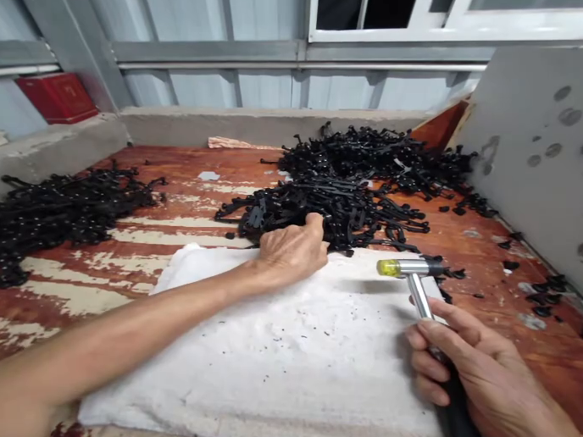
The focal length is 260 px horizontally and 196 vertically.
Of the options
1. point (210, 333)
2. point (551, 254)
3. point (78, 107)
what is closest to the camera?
point (210, 333)

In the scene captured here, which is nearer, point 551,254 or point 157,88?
point 551,254

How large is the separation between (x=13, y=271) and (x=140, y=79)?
0.798 meters

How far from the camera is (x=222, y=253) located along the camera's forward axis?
14.48 inches

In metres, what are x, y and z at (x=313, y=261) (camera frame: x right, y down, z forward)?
(0.024, 0.062, 0.284)

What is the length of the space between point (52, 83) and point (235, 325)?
2.738 ft

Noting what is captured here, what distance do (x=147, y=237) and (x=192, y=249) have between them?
0.109 meters

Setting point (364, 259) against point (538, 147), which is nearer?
point (364, 259)

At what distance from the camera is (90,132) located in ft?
2.192

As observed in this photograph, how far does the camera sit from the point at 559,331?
30.4 cm

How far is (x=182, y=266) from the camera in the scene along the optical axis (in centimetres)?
35.5

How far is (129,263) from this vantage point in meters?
0.375

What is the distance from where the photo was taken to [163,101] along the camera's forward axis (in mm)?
843

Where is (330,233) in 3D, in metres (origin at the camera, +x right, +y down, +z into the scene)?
(0.053, 0.028, 0.368)

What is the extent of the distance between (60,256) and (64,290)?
0.313 feet

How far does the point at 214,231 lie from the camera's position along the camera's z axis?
0.443 metres

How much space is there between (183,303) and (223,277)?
4.6 cm

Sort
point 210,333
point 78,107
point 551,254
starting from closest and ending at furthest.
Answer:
1. point 210,333
2. point 551,254
3. point 78,107

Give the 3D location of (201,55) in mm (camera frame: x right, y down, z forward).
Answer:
(-246, -588, 727)

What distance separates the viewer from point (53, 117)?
66.1cm

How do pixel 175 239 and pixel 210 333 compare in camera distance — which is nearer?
pixel 210 333

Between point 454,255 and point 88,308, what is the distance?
1.686ft

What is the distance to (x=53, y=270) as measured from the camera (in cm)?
36.1
